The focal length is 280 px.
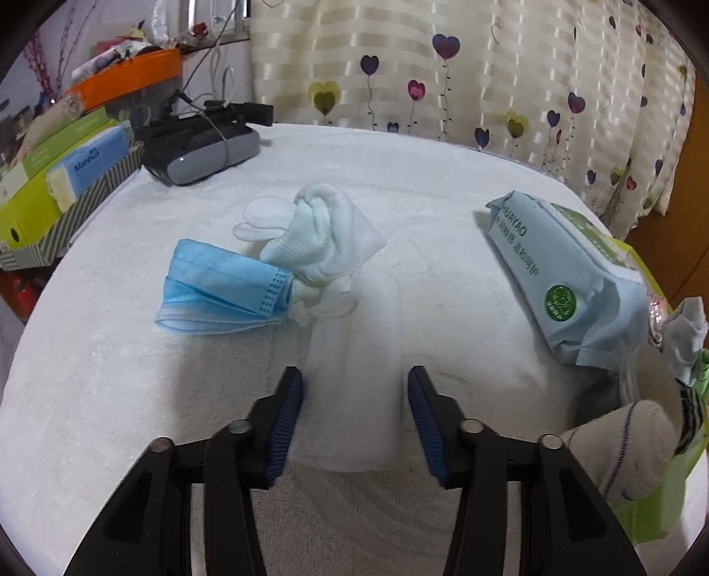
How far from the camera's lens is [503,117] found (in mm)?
507

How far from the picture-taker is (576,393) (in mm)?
131

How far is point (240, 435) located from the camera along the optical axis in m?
0.069

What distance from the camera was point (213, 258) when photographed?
0.129 m

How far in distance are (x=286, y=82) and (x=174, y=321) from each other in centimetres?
46.9

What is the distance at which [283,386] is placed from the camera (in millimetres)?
98

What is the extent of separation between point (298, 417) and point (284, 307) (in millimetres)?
51

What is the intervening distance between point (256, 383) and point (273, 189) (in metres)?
0.188

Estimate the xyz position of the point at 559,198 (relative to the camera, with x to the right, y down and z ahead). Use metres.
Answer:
(0.335, -0.152, 0.347)

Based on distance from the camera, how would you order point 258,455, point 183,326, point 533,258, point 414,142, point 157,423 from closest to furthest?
point 258,455 < point 157,423 < point 183,326 < point 533,258 < point 414,142

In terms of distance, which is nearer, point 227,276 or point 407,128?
point 227,276

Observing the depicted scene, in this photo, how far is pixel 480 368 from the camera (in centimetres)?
14.1

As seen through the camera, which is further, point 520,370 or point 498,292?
point 498,292

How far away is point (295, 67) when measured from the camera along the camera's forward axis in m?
0.380

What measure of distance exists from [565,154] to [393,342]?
0.877 metres

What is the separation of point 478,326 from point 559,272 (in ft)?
0.223

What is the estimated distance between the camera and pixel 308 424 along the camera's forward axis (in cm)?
10.9

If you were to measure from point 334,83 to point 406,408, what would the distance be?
550 millimetres

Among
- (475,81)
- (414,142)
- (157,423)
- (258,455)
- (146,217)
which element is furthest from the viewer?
(475,81)

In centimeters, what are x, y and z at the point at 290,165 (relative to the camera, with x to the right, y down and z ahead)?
(-7.1, -13.7, 28.3)

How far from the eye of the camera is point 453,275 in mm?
189

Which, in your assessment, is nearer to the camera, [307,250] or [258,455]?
[258,455]

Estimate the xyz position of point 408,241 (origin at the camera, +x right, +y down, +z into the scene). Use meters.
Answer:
(0.041, -0.036, 0.209)
